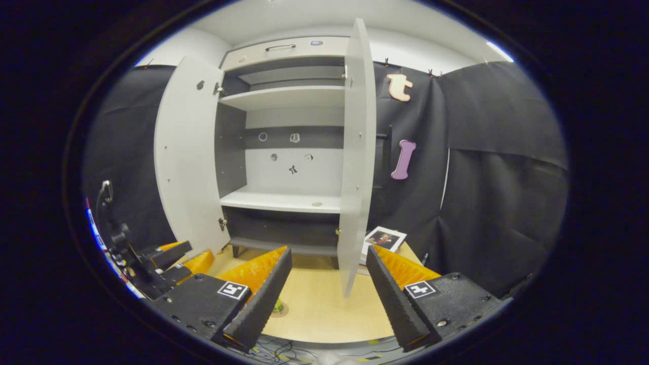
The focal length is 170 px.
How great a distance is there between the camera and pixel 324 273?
1.883 ft

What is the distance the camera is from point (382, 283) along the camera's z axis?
8.9cm

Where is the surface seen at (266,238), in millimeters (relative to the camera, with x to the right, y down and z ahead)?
(-244, 249, 621)

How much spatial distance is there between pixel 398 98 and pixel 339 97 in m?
0.567

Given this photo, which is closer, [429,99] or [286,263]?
[286,263]

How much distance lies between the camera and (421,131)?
2.655 feet

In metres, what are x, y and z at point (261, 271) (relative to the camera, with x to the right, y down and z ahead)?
(-0.045, 0.069, 0.095)

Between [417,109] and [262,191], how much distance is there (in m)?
1.004

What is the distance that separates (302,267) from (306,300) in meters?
0.187

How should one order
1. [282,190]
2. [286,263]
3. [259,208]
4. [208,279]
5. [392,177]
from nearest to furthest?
[208,279], [286,263], [259,208], [282,190], [392,177]

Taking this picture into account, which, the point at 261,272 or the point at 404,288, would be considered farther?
the point at 261,272

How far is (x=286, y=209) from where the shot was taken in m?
0.482

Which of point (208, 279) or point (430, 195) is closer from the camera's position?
point (208, 279)

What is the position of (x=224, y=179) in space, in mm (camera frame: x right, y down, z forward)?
(-375, -29, 525)

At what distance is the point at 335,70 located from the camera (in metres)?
0.465

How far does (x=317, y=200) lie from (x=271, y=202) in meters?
0.156

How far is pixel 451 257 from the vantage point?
765 mm

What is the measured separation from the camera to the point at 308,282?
51.7 cm

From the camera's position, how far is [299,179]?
0.683m

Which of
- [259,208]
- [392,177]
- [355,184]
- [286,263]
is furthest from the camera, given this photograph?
[392,177]

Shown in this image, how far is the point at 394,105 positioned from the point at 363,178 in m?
0.852

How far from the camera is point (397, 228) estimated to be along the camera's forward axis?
1018 mm

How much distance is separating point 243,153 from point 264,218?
0.365 m
